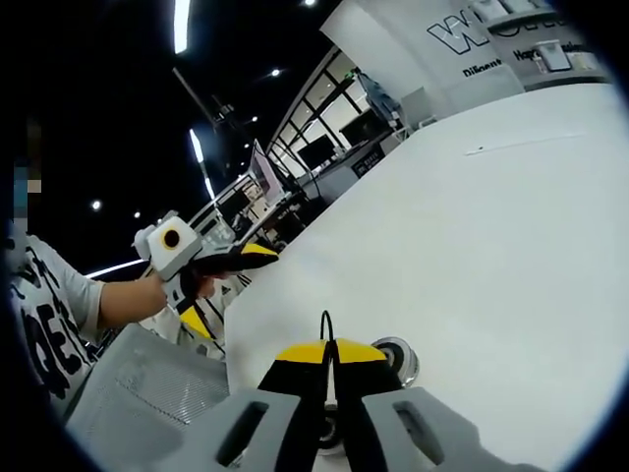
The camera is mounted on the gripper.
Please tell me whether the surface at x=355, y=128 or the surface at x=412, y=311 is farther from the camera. The surface at x=355, y=128
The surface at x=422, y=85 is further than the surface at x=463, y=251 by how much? 4.6 ft
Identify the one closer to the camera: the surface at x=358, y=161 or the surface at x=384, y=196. The surface at x=384, y=196
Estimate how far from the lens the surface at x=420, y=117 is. 5.9 ft
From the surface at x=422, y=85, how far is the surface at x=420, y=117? 1.3 ft
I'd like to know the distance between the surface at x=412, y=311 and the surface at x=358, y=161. 6.7 ft
